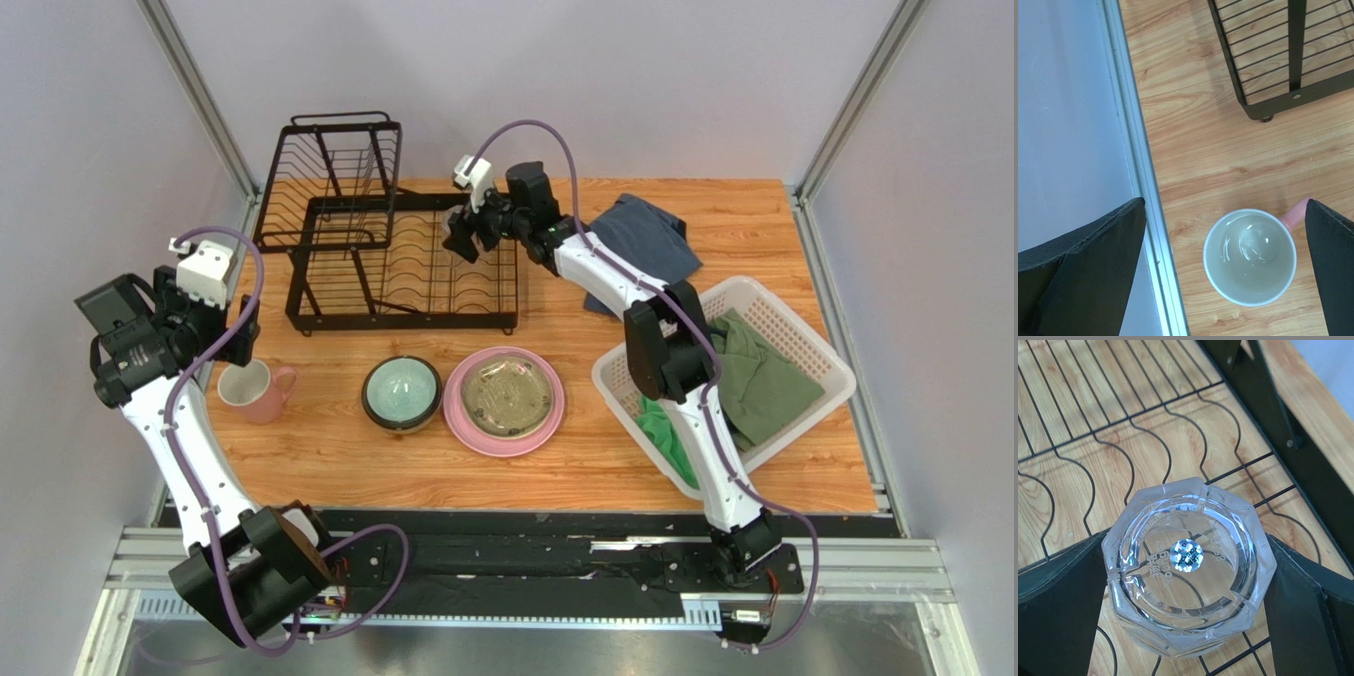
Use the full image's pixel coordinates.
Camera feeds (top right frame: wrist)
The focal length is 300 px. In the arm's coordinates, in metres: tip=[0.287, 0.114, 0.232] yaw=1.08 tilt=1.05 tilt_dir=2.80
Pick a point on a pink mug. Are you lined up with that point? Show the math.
Pink mug: pixel (1250, 257)
Going straight down, the gripper lands at: (1261, 214)
Gap right in the image ≈ -0.027 m
Gap up in the image ≈ -0.047 m
Image right, in the arm's axes = (cos(yaw), sin(yaw)) = (cos(1.08), sin(1.08)) = (0.471, 0.882)
Image up, in the arm's axes = (-sin(yaw), cos(yaw)) = (-0.882, 0.471)
Move = gap right × image right + gap up × image up = -0.027 × (0.471, 0.882) + (-0.047) × (-0.882, 0.471) = (0.029, -0.046) m
New position = tip + move = (0.287, 0.114) + (0.029, -0.046) = (0.316, 0.068) m
Distance to move = √(0.029² + (-0.046)²) = 0.054 m
Lined up (within 0.02 m)? 0.054 ≥ 0.02, so no
